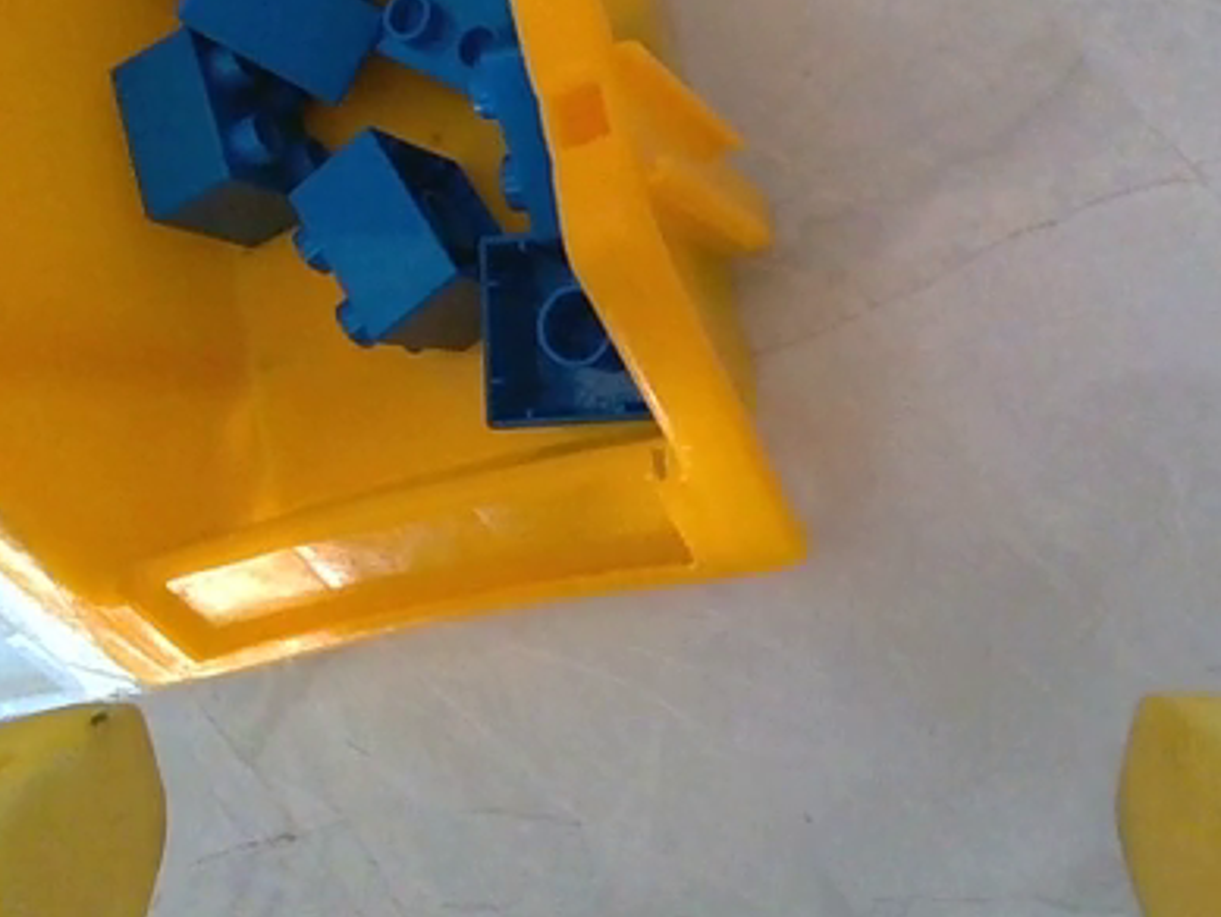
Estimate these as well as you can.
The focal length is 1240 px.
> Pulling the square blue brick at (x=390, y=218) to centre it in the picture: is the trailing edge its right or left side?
left
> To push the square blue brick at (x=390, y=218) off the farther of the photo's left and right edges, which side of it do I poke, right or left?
left
